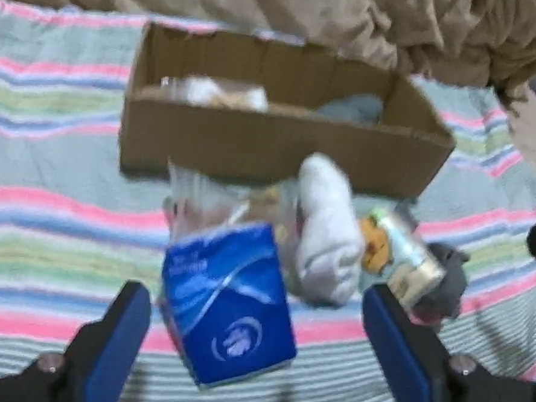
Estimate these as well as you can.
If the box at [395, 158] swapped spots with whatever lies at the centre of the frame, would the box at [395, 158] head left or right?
left
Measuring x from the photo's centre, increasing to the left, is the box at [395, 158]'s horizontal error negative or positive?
negative
